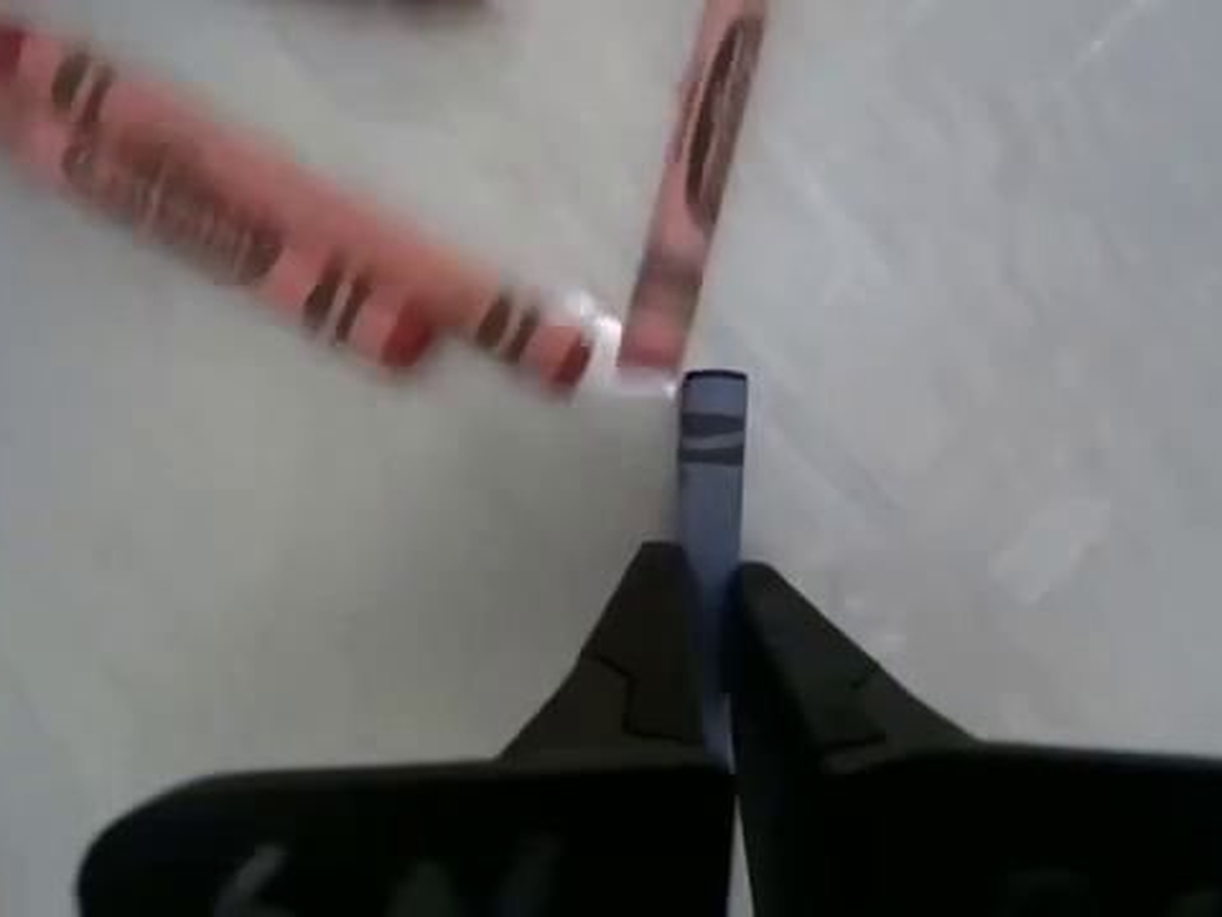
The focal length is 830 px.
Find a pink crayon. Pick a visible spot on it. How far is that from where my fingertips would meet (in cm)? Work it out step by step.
Where the fingertips would meet: pixel (702, 600), depth: about 10.9 cm
Pink crayon: pixel (138, 179), depth: about 12.2 cm
Ahead = object depth - fingertip depth = 12.2 - 10.9 = 1.3 cm
Right of the fingertips: about -8.3 cm
Down from the fingertips: about -6.0 cm
Distance = sqrt(ahead^2 + right^2 + down^2) = sqrt(1.3^2 + (-8.3)^2 + (-6.0)^2) = 10.3 cm
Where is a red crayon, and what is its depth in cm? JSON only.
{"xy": [663, 304], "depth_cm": 12.2}
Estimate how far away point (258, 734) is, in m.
0.12
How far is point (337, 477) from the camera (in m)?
0.12
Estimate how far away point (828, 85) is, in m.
0.12
